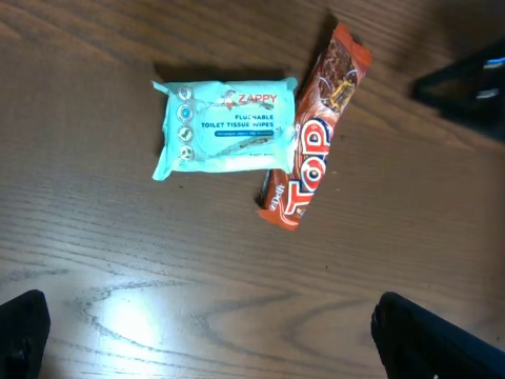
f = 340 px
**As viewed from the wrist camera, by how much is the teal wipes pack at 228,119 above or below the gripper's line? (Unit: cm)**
Up by 0.3 centimetres

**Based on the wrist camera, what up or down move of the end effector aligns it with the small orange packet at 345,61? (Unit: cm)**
Up by 4.3 centimetres

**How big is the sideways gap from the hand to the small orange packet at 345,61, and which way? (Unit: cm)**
Right by 11.6 centimetres

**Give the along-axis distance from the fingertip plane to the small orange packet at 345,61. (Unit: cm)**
Approximately 23.8 centimetres

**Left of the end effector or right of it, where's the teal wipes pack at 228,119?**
Right

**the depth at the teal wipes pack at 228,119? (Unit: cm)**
Approximately 27.4 centimetres

